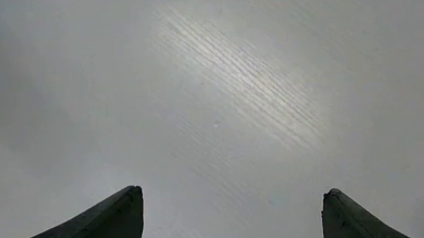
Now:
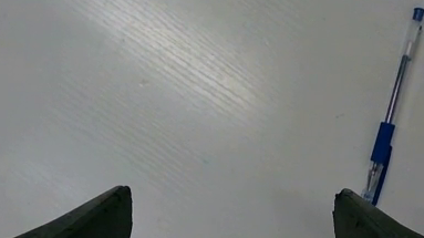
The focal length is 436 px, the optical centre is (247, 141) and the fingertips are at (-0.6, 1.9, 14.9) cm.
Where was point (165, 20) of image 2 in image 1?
[242, 67]
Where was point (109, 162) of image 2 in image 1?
[181, 197]
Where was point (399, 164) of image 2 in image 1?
out of view
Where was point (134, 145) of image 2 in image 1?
[205, 182]
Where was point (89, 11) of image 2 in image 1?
[173, 55]
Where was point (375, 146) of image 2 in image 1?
out of view
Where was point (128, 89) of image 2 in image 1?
[204, 128]
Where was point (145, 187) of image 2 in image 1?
[213, 222]
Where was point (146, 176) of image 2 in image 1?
[215, 212]
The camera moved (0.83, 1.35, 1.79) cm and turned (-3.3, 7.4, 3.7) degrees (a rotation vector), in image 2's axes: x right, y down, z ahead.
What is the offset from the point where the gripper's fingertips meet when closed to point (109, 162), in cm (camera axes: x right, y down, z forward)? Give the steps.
Same point in image 1: (181, 197)
Lens distortion: small, but the parallax is too slight for a reliable depth
Depth by eye ≈ 34.7 cm
Right of the camera = (x - centre x) × depth / focal length = (109 - 247) × 34.7 / 436 = -11.0 cm
Down from the camera = (y - centre y) × depth / focal length = (162 - 141) × 34.7 / 436 = 1.7 cm
From the fingertips = (right, down, depth) - fingertips = (-11.0, 1.7, 34.7) - (-0.6, 1.9, 14.9) = (-10.4, -0.2, 19.8) cm
If I closed now, would that point be between the fingertips? no
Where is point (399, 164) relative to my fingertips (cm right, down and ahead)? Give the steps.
Same point in image 1: out of view, so can't triangulate
Depth by eye ≈ 31.5 cm
Right of the camera = (x - centre x) × depth / focal length = (399 - 247) × 31.5 / 436 = 11.0 cm
Down from the camera = (y - centre y) × depth / focal length = (164 - 141) × 31.5 / 436 = 1.7 cm
From the fingertips = (right, down, depth) - fingertips = (11.0, 1.7, 31.5) - (-0.6, 1.9, 14.9) = (11.6, -0.2, 16.6) cm
If I closed now, would that point be between the fingertips? no
